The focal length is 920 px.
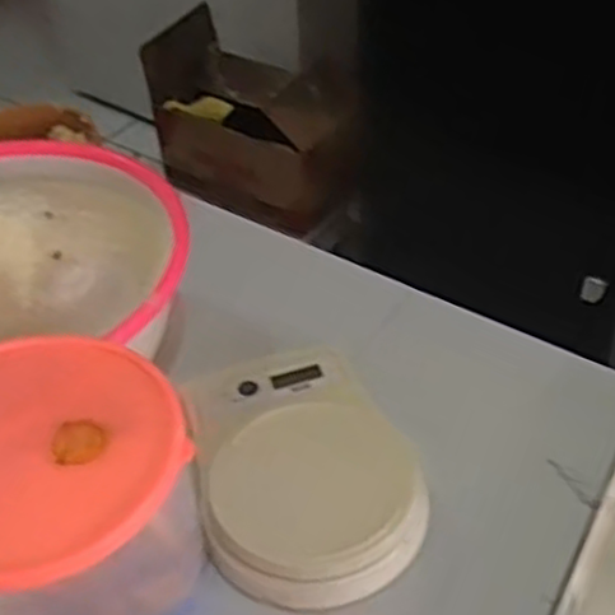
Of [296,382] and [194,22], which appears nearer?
[296,382]

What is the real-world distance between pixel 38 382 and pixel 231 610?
171 millimetres

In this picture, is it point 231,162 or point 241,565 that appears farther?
point 231,162

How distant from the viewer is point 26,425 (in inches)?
18.39

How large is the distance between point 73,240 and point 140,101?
154.9 centimetres

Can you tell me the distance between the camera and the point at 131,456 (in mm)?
454

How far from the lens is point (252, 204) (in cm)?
184.9

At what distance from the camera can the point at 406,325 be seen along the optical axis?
710mm

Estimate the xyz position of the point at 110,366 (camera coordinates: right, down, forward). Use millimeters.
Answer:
(-103, 31, 487)

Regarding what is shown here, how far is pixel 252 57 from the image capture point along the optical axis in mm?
1875

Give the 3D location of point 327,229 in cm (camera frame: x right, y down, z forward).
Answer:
(4.1, -15.4, 183.8)

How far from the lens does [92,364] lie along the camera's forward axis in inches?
19.17

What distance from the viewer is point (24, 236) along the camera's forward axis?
627 mm

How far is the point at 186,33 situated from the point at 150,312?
133.0 cm

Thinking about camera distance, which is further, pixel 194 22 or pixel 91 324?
pixel 194 22

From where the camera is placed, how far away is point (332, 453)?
0.588 meters

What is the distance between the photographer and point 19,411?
18.57 inches

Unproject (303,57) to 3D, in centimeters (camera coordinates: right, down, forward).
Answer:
(-0.7, -50.0, 187.2)

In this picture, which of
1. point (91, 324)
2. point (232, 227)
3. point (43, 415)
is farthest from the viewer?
point (232, 227)

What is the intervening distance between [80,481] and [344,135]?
1.383m

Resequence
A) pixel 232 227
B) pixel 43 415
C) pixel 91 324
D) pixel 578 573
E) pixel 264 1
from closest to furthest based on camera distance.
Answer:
pixel 43 415 < pixel 578 573 < pixel 91 324 < pixel 232 227 < pixel 264 1

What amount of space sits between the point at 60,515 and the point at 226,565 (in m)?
0.143

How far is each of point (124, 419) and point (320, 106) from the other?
131.9cm
